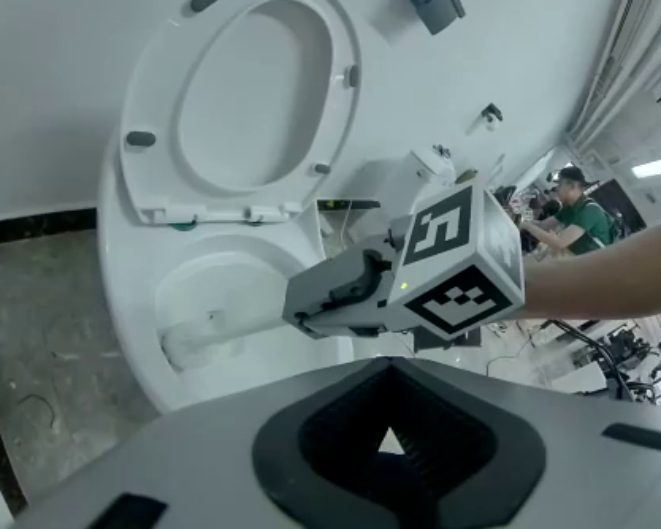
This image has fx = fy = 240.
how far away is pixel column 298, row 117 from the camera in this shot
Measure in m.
roughly 0.39 m
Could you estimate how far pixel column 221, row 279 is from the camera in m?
roughly 0.53 m
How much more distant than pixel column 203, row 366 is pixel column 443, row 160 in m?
roughly 0.57 m
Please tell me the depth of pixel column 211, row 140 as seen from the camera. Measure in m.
roughly 0.34 m
